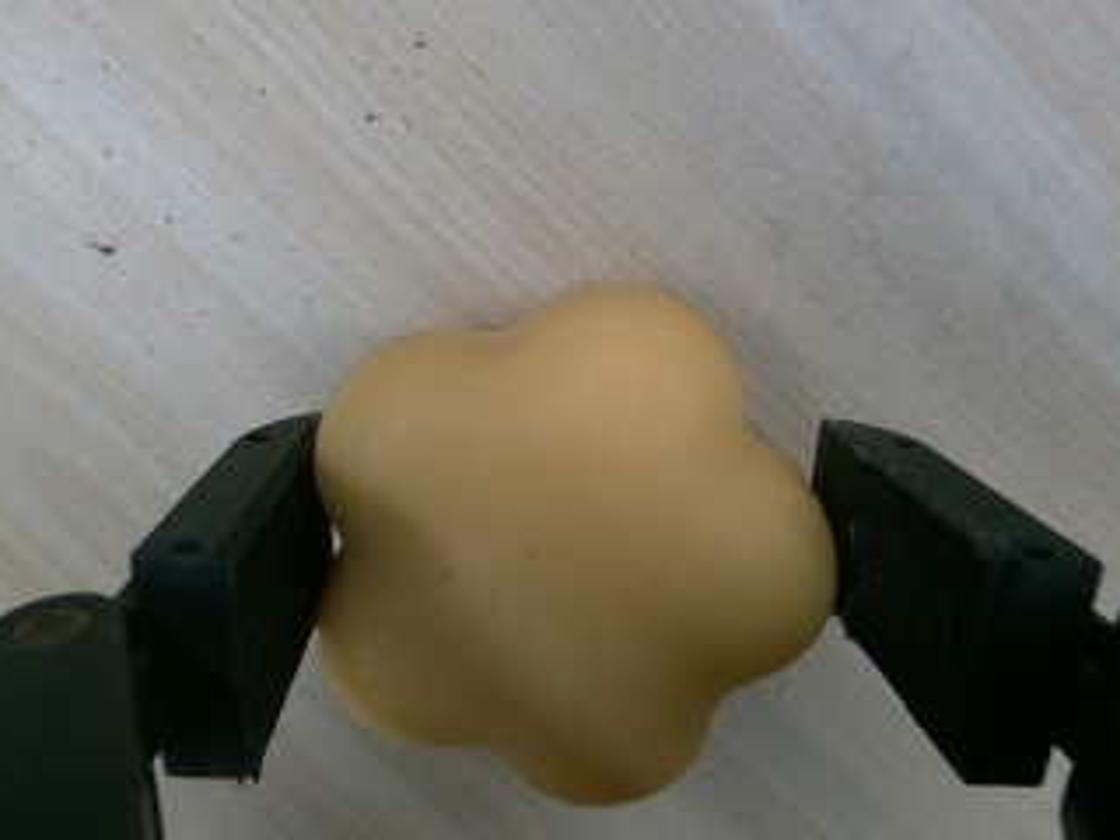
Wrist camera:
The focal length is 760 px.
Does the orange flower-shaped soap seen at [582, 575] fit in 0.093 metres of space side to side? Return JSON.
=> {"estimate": true}
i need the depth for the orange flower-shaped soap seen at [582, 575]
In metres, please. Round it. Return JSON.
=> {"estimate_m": 0.07}
